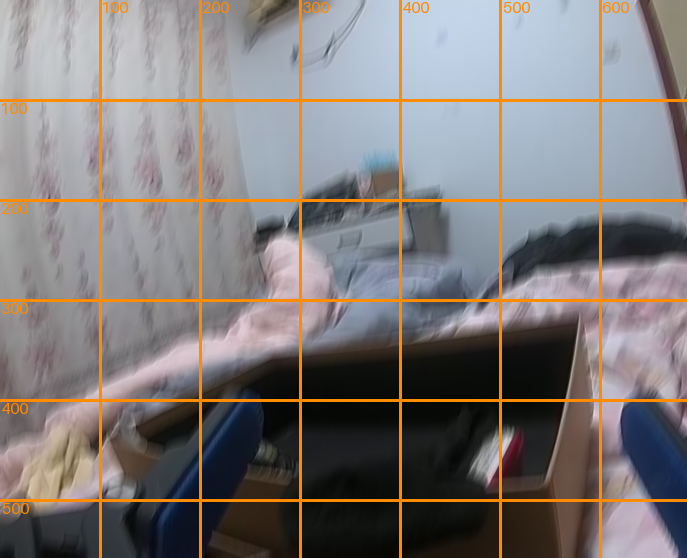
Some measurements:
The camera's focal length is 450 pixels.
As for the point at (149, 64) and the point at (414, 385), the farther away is the point at (149, 64).
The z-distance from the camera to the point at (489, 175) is 2.07 meters.
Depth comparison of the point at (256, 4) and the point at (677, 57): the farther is the point at (256, 4).
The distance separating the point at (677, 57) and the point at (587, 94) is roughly 0.51 meters.
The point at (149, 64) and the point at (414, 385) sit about 2.00 meters from each other.
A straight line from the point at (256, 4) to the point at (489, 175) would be 1.70 meters long.
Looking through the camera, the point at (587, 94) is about 1.75 meters away.
